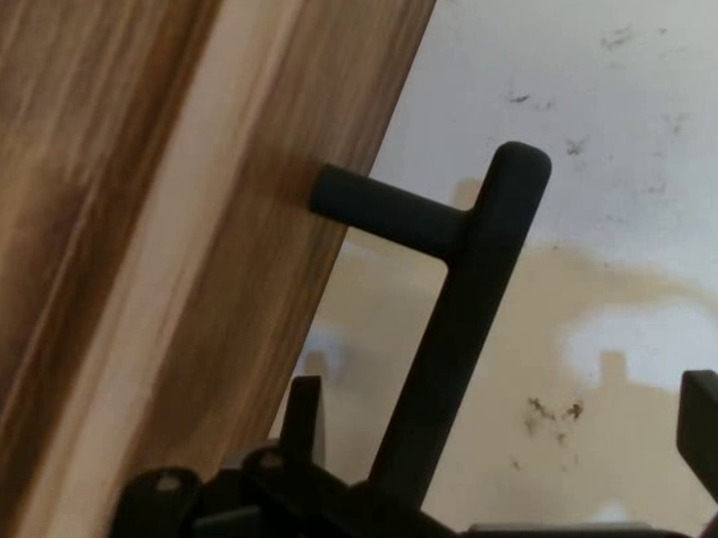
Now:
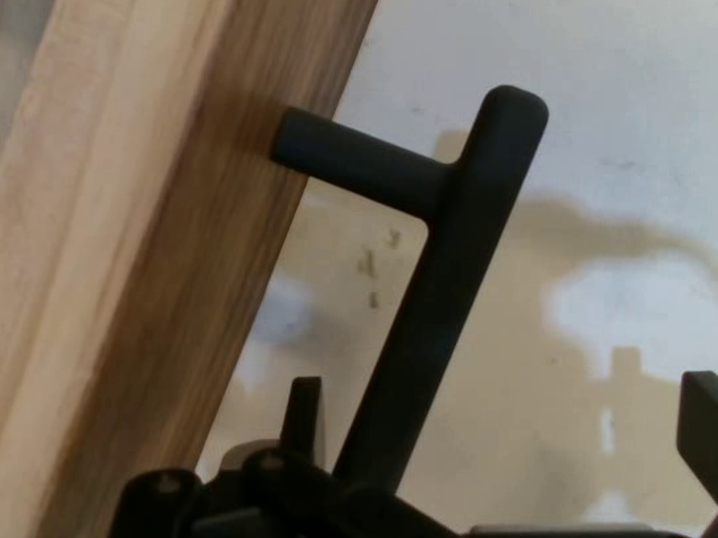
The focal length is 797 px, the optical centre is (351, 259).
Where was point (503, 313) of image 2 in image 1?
out of view
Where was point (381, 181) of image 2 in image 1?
moved
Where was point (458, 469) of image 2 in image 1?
out of view
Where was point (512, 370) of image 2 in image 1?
out of view
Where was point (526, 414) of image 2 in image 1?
out of view
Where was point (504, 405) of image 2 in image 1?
out of view
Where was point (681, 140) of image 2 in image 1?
out of view
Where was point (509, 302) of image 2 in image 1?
out of view
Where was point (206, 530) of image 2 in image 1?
on the gripper
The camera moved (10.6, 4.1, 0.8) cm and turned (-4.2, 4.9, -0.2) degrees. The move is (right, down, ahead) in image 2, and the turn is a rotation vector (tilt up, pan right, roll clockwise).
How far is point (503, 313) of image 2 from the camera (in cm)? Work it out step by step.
Match in image 1: out of view, so can't triangulate
Depth ≈ 24.2 cm
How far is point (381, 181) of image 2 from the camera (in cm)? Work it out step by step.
Match in image 1: it moved, so can't triangulate
Depth ≈ 16.9 cm
